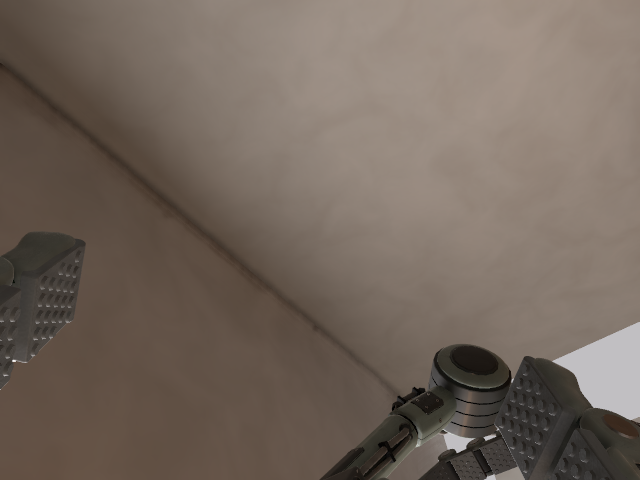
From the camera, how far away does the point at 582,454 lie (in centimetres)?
11.5

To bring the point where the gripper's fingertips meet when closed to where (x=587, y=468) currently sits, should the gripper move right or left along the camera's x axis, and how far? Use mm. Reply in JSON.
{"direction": "right", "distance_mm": 59}

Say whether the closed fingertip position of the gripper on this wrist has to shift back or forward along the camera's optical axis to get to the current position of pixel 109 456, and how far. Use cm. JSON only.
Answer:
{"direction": "forward", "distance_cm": 169.7}

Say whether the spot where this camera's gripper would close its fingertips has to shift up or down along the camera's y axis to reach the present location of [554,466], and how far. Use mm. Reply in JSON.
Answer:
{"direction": "down", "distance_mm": 28}

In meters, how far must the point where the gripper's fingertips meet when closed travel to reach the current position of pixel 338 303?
3.52

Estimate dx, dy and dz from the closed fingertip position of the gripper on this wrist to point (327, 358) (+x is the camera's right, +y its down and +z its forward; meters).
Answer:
(0.054, 0.749, 3.511)

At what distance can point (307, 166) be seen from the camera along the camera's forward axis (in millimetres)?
2923

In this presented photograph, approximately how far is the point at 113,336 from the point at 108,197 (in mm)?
726

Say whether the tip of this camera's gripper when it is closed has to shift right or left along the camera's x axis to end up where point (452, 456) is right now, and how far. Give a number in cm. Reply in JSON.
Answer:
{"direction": "right", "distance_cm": 10.2}

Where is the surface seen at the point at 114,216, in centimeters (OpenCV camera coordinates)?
(-92.7, -10.6, 252.5)

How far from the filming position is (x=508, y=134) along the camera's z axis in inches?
115.21

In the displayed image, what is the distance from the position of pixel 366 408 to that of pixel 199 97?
7.601 ft

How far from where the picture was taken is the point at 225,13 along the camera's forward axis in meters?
2.37

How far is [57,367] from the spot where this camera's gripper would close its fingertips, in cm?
195.1

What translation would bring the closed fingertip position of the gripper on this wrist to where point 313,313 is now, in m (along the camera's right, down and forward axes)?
(-0.038, 0.459, 3.539)

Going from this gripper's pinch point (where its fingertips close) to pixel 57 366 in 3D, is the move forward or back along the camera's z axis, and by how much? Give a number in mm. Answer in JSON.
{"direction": "forward", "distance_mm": 1706}

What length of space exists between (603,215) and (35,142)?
3.10m

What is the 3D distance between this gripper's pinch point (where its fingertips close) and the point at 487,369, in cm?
50.7

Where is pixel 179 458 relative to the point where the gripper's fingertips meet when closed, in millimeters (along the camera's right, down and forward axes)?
(-523, 796, 1955)

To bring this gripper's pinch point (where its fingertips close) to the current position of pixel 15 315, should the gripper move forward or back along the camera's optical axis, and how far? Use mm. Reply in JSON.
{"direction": "back", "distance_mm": 39}
